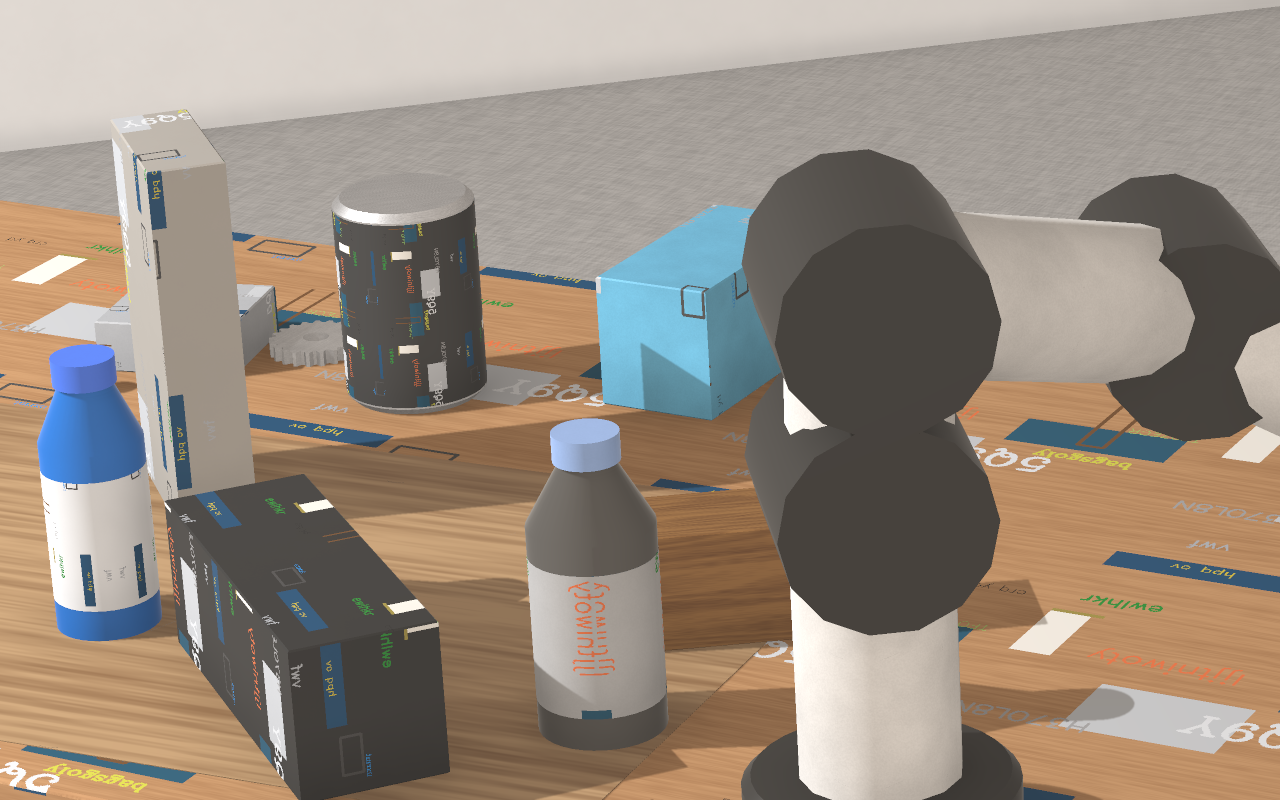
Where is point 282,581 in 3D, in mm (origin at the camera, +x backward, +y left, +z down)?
(-2028, 156, 79)

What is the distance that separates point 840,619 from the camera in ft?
5.992

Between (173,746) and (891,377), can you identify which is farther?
(173,746)

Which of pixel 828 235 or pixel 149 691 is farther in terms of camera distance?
pixel 149 691

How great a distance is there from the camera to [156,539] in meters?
2.271

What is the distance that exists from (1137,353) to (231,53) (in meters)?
3.699

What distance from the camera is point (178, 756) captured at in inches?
80.16

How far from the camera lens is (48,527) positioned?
215.3 cm

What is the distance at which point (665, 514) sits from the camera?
6.948ft

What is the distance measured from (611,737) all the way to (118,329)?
571 mm

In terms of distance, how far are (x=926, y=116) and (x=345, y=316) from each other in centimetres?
308.8

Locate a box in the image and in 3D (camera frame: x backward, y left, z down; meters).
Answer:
(182, 304), at (-2.235, 0.220, -0.046)

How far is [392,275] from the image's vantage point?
7.809ft

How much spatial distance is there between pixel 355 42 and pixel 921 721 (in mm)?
3763

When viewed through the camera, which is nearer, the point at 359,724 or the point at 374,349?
the point at 359,724

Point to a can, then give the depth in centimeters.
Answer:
(409, 293), 238.3 centimeters

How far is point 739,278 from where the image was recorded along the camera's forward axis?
2.383 metres

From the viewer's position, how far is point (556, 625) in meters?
2.002

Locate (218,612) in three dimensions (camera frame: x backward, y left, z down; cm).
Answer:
(-206.4, 18.8, 9.5)
